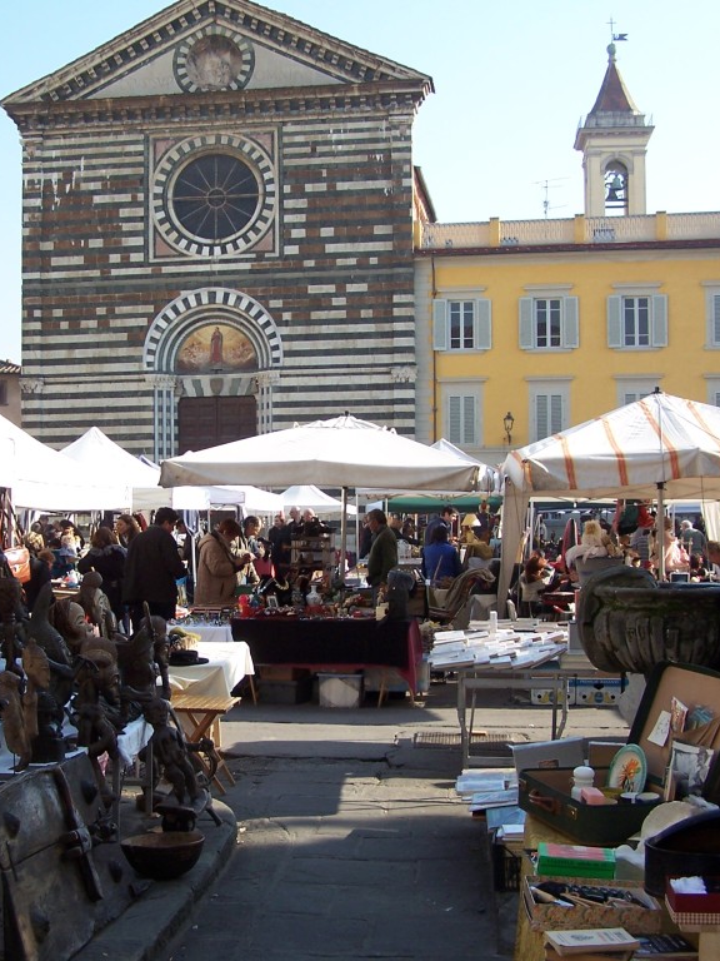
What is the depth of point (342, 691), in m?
10.219
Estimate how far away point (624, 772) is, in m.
4.480
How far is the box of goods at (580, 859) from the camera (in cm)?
361.9
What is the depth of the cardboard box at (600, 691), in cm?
787.7
